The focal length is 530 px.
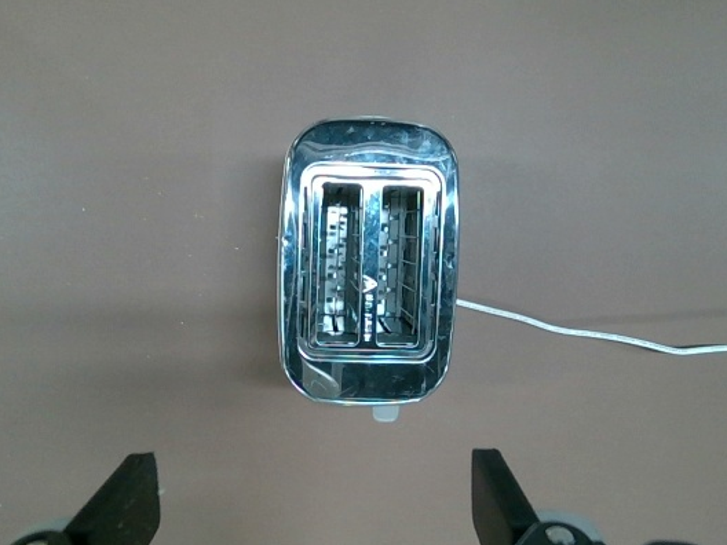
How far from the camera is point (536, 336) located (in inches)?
26.08

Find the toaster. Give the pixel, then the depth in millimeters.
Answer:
(369,264), 454 millimeters

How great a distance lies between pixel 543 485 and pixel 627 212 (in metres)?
0.357

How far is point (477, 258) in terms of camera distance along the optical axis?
25.52 inches

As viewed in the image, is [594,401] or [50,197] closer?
[50,197]

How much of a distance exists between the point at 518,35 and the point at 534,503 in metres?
0.578

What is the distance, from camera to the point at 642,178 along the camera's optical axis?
657 mm

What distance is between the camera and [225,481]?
2.117ft

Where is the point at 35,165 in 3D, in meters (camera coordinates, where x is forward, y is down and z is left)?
(0.595, -0.122, 0.376)

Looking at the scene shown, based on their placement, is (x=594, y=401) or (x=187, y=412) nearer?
(x=187, y=412)

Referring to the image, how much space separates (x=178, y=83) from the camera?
60.1cm

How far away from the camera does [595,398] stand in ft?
2.219

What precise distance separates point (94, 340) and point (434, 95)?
0.494m

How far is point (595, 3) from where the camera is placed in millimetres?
634

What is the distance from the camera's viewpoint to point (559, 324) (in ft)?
2.177

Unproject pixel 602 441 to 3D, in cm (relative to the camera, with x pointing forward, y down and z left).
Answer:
(68.2, 21.4, -30.2)

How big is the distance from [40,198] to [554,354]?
63.9 centimetres
